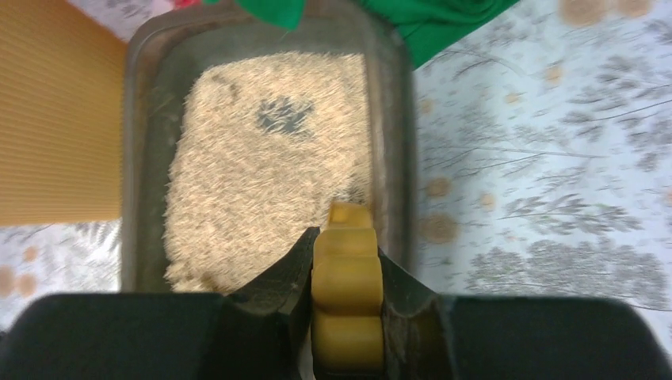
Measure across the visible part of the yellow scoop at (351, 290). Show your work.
Real size ~ 1.8 cm
Endpoints: (311, 290), (383, 290)
Apparent size = 383 - 311 = 72 px
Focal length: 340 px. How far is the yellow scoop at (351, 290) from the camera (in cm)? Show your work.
Distance from the camera = focal length * real size / apparent size = 340 * 1.8 / 72 = 8.5 cm
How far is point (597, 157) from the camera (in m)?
0.297
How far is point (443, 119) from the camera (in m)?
0.330
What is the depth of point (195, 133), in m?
0.365
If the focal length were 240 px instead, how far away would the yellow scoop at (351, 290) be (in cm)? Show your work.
Distance from the camera = focal length * real size / apparent size = 240 * 1.8 / 72 = 6.0 cm
